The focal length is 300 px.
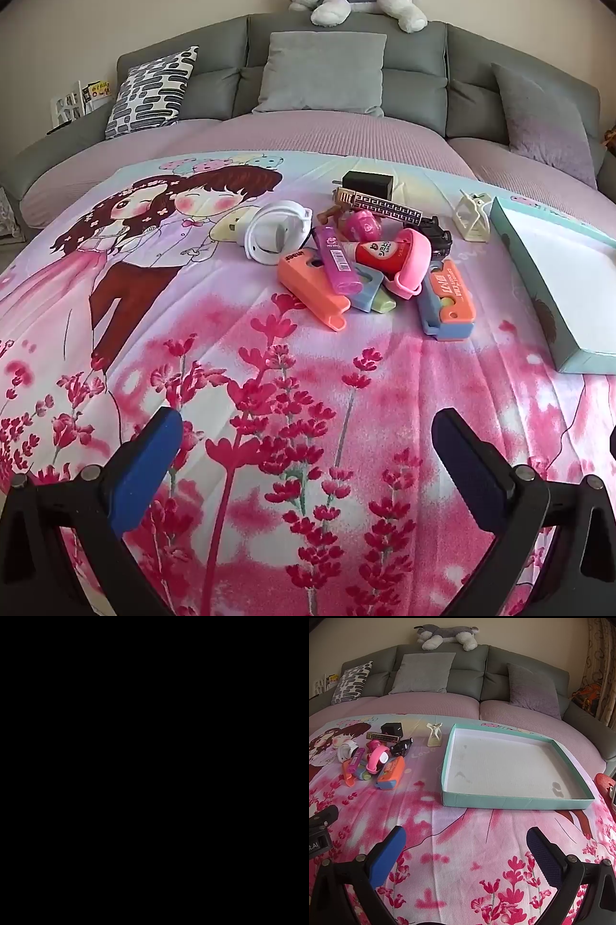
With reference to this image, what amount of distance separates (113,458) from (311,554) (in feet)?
0.312

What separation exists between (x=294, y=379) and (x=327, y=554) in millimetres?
99

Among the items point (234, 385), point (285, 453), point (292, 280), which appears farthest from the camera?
point (292, 280)

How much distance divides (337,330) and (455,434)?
0.380 feet

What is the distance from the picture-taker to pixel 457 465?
0.268 feet

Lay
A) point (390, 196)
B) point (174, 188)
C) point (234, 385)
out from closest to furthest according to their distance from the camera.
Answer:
point (234, 385) → point (390, 196) → point (174, 188)

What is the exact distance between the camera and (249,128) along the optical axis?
62.9 centimetres

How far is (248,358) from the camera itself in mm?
175

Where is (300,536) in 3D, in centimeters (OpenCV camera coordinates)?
(-0.3, 10.3, 10.5)

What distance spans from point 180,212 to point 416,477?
0.344m

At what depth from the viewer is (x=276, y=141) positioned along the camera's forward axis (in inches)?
20.90

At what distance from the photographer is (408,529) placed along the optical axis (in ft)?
0.340

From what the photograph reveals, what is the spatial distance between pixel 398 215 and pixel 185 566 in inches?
11.52

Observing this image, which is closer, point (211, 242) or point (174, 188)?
point (211, 242)

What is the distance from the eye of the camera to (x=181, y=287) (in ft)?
0.737

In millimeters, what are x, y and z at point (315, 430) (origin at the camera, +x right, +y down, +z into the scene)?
(4, 63, 144)

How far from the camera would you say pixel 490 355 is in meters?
0.176

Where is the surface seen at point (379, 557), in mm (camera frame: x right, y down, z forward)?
(33, 112, 95)

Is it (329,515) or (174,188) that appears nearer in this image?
(329,515)

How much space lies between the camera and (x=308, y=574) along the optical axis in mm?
91

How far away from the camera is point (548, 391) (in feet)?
0.494

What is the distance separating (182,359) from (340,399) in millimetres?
102

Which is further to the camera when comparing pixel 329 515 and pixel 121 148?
pixel 121 148
